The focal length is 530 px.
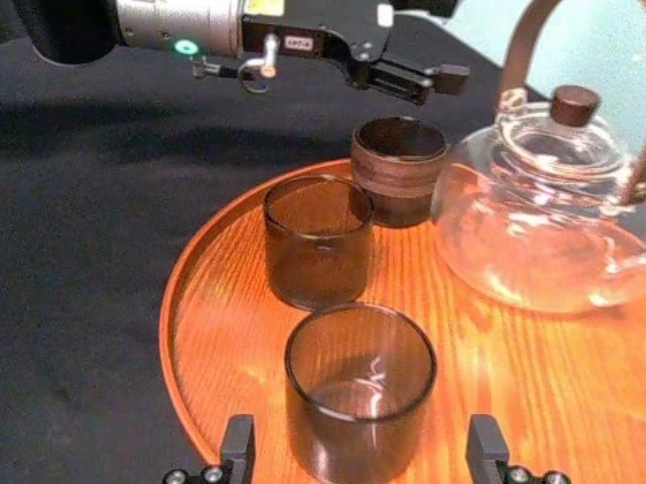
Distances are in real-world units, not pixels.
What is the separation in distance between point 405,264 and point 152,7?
23.1 cm

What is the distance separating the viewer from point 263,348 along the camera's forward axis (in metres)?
0.30

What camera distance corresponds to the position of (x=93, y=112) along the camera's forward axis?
54.9cm

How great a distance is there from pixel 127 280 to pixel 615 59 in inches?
19.14

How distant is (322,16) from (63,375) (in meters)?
0.27

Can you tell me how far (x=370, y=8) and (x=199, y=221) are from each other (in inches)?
7.62

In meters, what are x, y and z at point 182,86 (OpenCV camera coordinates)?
(-0.155, -0.171, 0.600)

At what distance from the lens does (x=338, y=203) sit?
0.35m

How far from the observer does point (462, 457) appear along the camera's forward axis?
251 millimetres

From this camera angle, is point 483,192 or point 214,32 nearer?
point 483,192

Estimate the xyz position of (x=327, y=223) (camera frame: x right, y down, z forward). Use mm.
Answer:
(4, -12, 363)

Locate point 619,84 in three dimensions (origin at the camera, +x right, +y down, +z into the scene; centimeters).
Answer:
(28.9, -15.4, 51.1)

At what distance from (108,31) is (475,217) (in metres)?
0.27

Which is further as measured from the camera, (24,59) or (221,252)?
(24,59)

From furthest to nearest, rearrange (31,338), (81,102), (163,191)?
(81,102) > (163,191) > (31,338)

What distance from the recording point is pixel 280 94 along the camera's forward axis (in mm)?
589

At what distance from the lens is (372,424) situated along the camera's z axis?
20.2cm

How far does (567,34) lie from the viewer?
0.57 meters

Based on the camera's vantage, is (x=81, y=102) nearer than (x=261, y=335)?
No

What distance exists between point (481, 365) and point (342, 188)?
0.14 metres

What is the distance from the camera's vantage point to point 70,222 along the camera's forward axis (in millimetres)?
403

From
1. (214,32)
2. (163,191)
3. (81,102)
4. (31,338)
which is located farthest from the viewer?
(81,102)

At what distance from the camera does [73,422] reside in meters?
0.27
